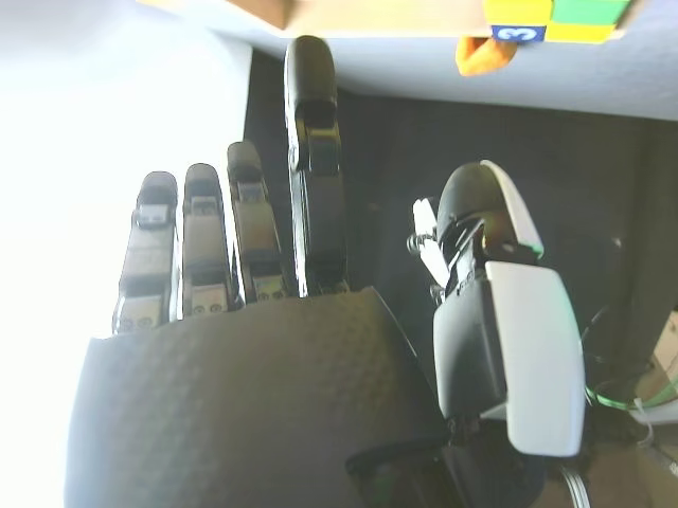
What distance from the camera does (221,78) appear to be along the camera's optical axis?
1.401 ft

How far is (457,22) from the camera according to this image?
8.45 inches

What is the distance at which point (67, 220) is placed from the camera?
35.7 centimetres

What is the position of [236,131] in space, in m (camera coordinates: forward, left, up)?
(0.464, 0.148, 0.184)

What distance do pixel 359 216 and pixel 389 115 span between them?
0.22 meters

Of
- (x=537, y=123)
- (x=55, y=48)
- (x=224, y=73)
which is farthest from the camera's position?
(x=537, y=123)

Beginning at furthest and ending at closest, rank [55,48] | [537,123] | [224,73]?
[537,123]
[224,73]
[55,48]

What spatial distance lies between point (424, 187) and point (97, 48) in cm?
57.8

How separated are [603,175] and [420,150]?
13.78 inches

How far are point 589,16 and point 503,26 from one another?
4.1 cm

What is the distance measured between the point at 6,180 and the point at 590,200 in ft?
2.87

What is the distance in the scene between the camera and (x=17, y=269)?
13.28 inches

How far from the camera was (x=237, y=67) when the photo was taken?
43.6 cm

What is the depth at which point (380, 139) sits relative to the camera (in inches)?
28.07

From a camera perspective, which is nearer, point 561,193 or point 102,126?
point 102,126

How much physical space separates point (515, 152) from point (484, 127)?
0.08 metres

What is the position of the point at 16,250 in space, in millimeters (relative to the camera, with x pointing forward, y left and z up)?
(333, 339, 14)

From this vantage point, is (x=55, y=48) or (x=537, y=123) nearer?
(x=55, y=48)

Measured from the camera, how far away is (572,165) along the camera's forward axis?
0.62 metres

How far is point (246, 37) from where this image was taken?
1.328 feet

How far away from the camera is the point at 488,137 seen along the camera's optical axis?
654 mm

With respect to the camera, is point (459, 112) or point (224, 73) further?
point (459, 112)

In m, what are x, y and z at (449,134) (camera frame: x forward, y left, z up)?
(0.676, -0.217, 0.262)
